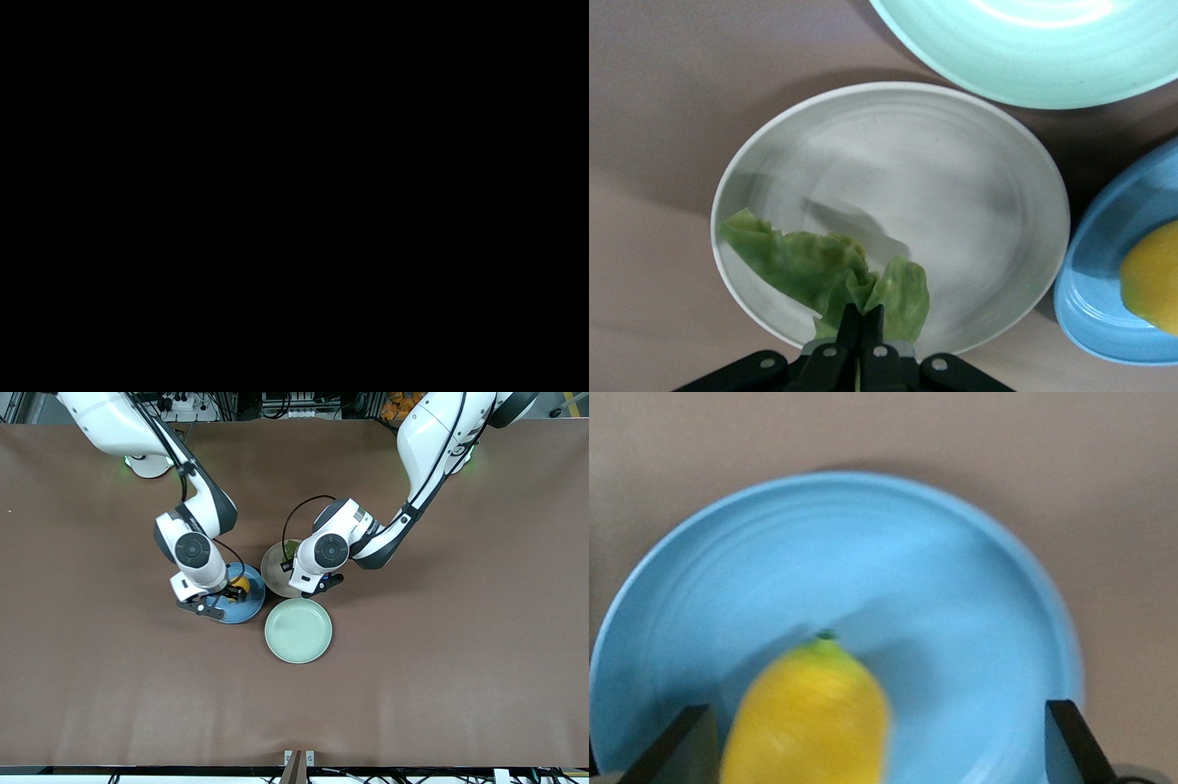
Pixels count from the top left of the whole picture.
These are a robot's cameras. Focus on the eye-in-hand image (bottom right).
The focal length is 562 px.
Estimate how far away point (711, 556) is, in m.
0.222
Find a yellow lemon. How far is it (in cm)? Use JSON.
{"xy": [805, 742], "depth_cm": 19.9}
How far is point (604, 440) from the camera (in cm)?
21.9
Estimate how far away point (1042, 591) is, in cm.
23.7
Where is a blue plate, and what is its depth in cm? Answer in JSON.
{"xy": [929, 575], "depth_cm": 23.3}
